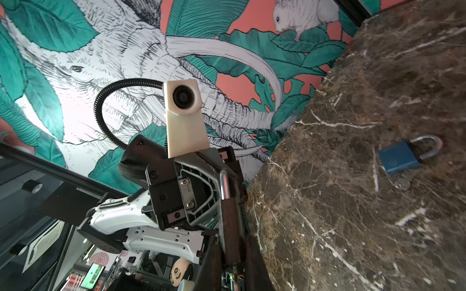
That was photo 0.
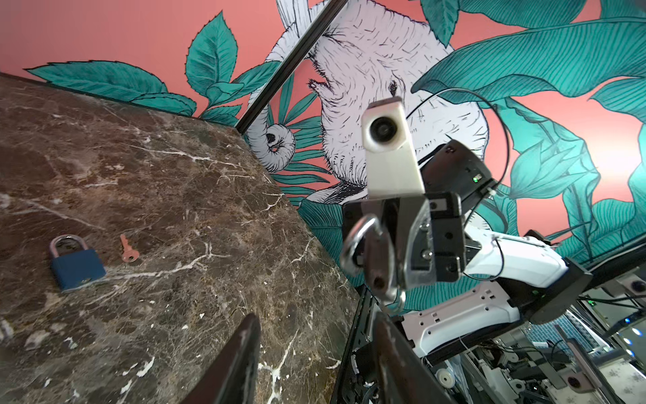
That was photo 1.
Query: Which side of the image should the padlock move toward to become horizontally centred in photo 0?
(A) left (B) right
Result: (A) left
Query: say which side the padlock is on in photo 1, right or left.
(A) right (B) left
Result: (B) left
